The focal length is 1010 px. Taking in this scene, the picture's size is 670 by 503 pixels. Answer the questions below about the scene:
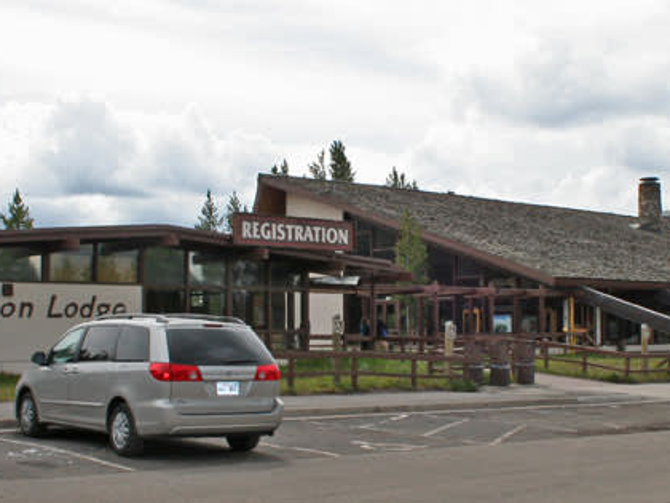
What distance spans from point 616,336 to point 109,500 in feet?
105

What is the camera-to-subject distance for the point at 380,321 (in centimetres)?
3334

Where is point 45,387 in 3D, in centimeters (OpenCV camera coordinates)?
(-382, 179, 1356)

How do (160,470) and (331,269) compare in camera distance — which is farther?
(331,269)

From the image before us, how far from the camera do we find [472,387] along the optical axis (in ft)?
74.4

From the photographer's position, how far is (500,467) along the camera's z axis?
11.5 metres

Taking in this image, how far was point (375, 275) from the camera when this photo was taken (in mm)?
30372

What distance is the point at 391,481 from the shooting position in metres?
10.3

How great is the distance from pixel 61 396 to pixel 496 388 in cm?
1262

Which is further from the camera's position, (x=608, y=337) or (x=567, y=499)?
(x=608, y=337)

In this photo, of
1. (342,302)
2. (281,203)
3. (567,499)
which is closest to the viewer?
(567,499)

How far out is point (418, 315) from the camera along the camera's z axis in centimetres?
3492

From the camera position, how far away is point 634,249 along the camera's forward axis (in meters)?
44.9

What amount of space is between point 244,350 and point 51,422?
3.06m

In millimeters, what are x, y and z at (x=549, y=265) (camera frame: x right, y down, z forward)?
(7928, 531, 36808)

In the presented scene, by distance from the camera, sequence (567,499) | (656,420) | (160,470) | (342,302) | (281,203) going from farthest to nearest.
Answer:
(281,203) → (342,302) → (656,420) → (160,470) → (567,499)

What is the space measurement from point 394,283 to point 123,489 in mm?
27407

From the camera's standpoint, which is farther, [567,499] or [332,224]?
[332,224]

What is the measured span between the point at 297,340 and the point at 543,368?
7281 millimetres

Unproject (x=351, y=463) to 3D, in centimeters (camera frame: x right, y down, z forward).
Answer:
(20, 247, 1172)

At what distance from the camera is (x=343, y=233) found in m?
26.6

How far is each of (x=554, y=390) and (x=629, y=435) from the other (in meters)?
8.13

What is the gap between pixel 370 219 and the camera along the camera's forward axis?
40.5 meters
